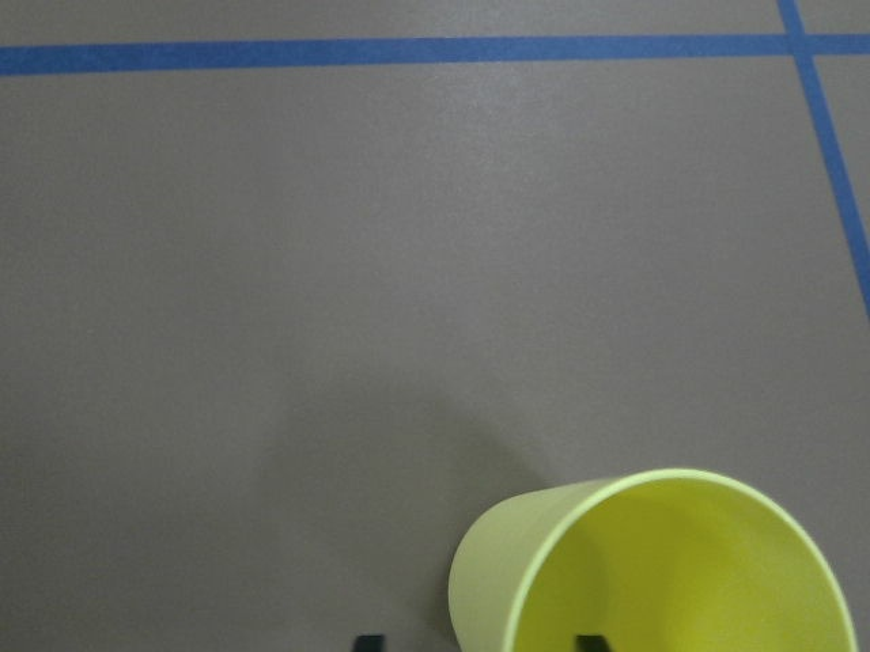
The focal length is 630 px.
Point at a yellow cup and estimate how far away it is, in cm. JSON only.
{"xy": [642, 580], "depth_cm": 19.3}
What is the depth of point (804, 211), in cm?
25.5
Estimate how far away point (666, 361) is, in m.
0.228
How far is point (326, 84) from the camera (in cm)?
21.8
